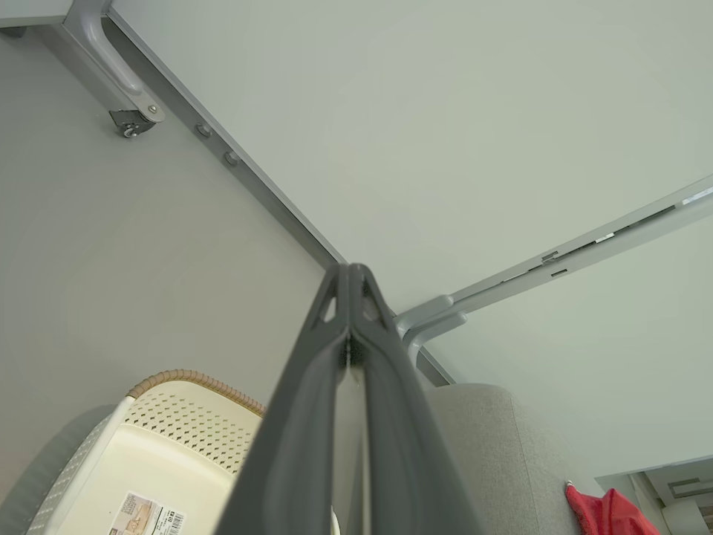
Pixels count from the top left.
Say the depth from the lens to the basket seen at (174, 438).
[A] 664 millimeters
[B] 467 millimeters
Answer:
[B] 467 millimeters
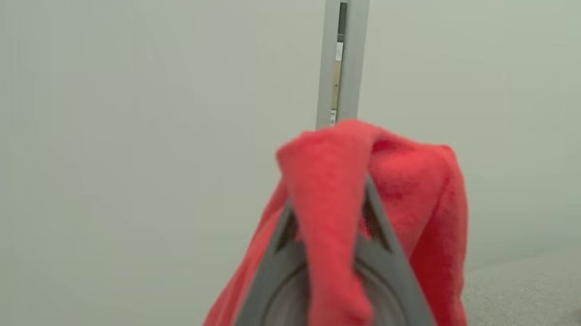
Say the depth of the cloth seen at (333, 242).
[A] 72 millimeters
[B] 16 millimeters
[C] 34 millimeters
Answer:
[A] 72 millimeters
